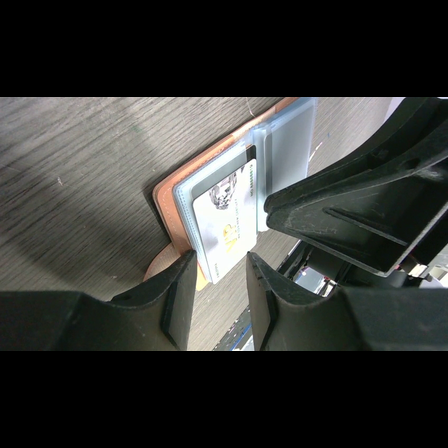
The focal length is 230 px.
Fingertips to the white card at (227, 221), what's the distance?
Close to 2.1 cm.
